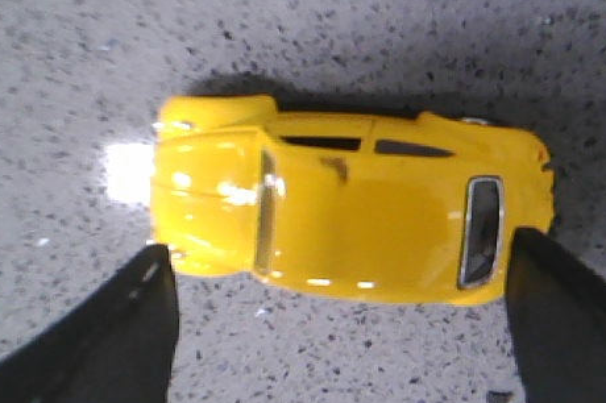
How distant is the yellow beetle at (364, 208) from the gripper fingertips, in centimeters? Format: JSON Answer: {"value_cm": 3.1}
